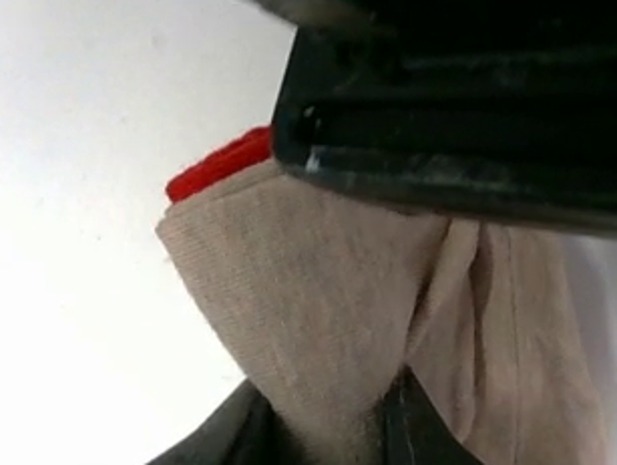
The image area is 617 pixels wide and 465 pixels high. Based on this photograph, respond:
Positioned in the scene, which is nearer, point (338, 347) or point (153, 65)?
point (338, 347)

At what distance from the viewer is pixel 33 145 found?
210 millimetres

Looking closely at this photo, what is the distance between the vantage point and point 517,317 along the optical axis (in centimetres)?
14.2

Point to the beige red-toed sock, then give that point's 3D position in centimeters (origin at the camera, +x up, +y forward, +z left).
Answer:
[326, 302], at (-1.0, 11.8, -0.3)

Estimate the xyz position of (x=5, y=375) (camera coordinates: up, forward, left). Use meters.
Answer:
(-0.040, 0.229, 0.085)

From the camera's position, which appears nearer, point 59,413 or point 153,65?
point 153,65

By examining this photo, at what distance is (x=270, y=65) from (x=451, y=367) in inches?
3.10

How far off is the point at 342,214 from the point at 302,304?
15 millimetres

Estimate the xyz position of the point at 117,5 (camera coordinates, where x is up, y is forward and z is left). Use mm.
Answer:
(53, 191, 44)

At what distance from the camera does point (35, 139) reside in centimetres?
20.9

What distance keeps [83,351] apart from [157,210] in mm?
47

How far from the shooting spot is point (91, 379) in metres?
0.214

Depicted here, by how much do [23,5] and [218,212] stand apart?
0.119m

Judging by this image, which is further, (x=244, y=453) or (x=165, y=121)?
(x=165, y=121)

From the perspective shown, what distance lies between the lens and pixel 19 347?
224 millimetres

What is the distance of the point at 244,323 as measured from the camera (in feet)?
0.383

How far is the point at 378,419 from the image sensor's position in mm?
122

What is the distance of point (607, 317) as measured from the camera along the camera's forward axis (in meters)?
0.149
